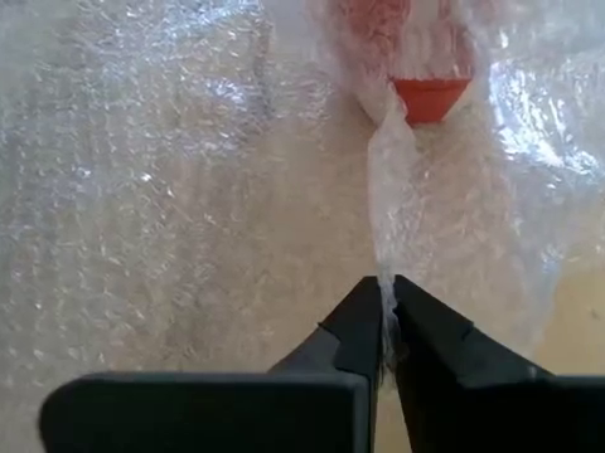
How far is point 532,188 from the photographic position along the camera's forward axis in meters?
0.152

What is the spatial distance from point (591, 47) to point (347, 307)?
0.187 m

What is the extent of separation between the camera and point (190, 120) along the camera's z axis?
0.717 feet

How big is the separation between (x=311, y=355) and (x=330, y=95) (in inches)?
6.50

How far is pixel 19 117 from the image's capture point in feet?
0.772

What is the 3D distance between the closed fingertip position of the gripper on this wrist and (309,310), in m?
0.049

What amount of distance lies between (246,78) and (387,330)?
0.186 m

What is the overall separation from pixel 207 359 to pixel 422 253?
0.283 feet

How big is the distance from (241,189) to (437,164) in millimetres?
87

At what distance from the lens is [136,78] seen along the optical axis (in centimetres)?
24.3

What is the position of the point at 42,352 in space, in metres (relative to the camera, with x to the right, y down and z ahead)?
(-0.095, 0.046, 0.157)

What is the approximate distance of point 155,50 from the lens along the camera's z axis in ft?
0.842

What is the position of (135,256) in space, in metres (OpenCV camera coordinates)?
(-0.069, 0.012, 0.176)

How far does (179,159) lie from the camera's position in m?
0.203

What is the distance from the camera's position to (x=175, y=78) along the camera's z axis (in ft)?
0.786

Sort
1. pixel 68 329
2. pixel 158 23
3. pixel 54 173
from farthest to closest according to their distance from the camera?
pixel 158 23 → pixel 54 173 → pixel 68 329

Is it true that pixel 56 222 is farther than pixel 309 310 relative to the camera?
Yes

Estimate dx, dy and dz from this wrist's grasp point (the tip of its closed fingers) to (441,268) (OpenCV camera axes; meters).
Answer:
(0.030, -0.005, 0.036)

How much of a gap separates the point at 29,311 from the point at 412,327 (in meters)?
0.156

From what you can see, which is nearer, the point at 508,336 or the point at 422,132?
the point at 508,336

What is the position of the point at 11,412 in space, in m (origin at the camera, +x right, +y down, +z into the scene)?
(-0.098, 0.063, 0.146)

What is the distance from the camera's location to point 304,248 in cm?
16.8

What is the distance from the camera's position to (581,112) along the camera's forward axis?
0.539 ft

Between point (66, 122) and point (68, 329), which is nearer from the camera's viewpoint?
point (68, 329)

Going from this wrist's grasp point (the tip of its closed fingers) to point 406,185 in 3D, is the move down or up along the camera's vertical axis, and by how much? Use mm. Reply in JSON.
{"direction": "up", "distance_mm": 37}

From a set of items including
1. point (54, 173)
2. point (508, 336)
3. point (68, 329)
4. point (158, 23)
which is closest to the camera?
point (508, 336)

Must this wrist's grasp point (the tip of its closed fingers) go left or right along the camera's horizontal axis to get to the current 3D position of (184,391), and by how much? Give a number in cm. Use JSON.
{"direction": "left", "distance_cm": 3.0}
